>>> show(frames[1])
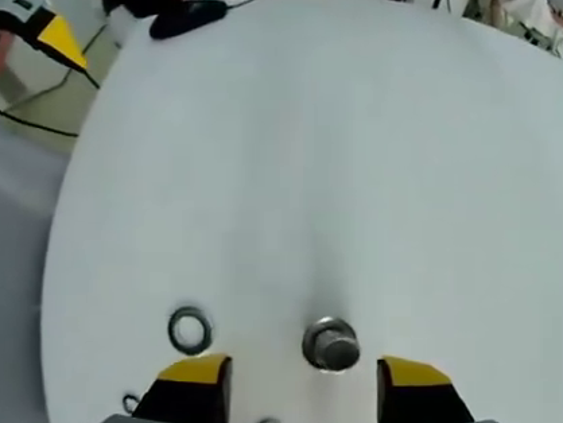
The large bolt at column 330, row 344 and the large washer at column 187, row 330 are 11.4 cm apart.
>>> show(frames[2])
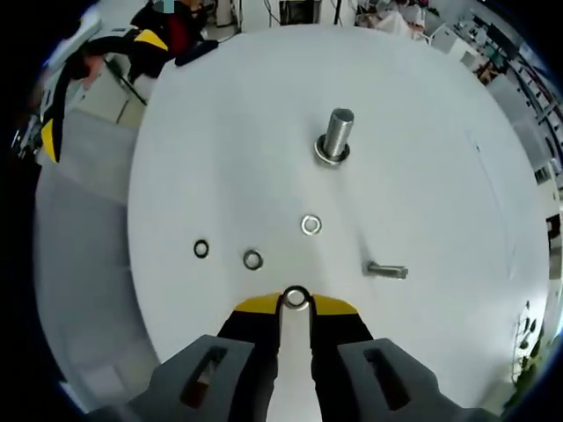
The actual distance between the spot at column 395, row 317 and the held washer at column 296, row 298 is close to 11.3 cm.
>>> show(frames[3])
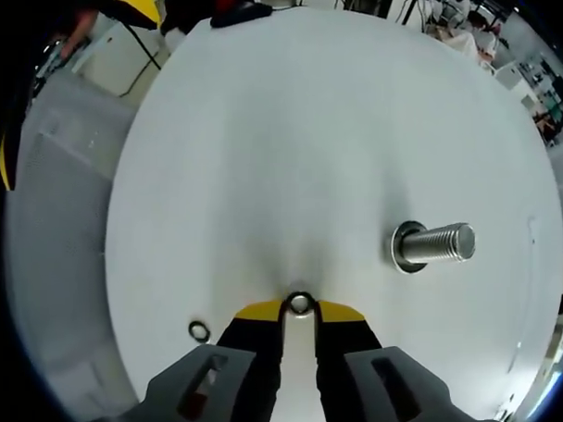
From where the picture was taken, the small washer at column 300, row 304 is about 11.6 cm away.
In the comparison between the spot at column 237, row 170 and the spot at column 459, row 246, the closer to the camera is the spot at column 459, row 246.
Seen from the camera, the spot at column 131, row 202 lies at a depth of 14.2 cm.
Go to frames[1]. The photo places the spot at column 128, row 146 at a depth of 24.7 cm.
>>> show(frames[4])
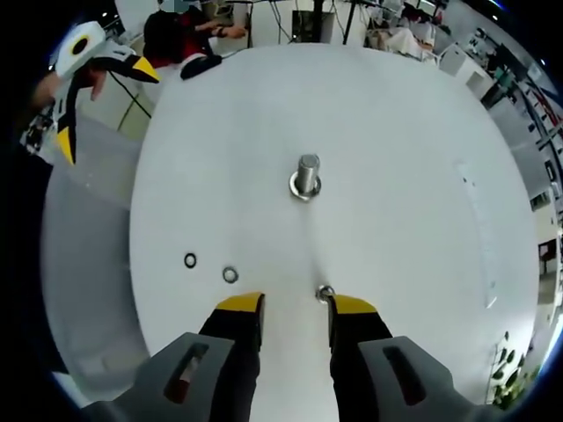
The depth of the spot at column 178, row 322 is 17.3 cm.
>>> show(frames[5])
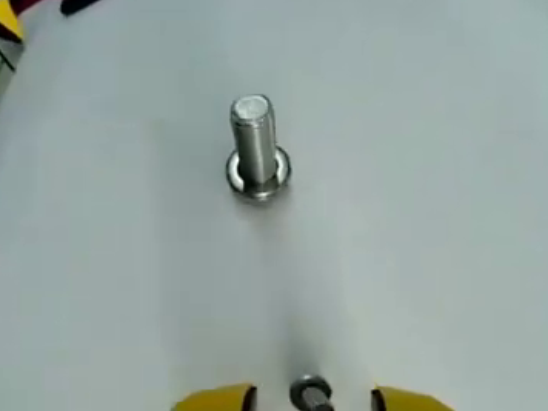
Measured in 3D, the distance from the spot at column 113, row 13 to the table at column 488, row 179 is 42.9 cm.
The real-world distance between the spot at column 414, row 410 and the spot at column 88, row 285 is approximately 18.4 cm.
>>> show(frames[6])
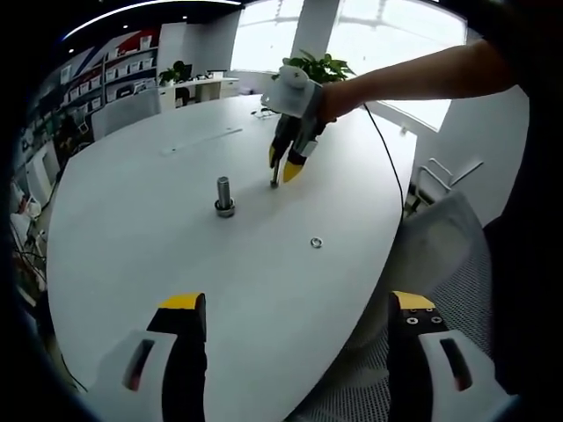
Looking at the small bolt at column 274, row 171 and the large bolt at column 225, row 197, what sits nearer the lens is the large bolt.
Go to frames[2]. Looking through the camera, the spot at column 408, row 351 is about 12.9 cm away.
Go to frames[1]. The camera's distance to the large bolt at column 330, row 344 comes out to 11.6 cm.
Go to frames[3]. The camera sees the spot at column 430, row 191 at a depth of 12.8 cm.
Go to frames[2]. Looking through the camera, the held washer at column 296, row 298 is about 11.9 cm away.
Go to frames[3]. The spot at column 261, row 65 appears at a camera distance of 16.9 cm.
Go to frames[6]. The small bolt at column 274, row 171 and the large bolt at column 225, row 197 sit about 12.4 cm from each other.
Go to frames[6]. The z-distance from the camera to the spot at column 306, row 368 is 15.5 cm.
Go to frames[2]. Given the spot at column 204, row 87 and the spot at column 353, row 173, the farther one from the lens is the spot at column 204, row 87.
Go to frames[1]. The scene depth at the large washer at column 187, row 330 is 18.2 cm.
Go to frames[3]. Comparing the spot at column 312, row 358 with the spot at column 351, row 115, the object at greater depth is the spot at column 351, row 115.
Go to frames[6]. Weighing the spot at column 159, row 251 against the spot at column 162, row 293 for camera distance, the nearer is the spot at column 162, row 293.
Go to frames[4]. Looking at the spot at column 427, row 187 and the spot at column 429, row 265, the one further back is the spot at column 427, row 187.
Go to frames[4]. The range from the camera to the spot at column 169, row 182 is 22.7 cm.
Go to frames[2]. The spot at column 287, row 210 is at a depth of 17.4 cm.
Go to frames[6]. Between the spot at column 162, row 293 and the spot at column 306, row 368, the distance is 19.7 cm.
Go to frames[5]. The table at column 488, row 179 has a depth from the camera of 19.6 cm.
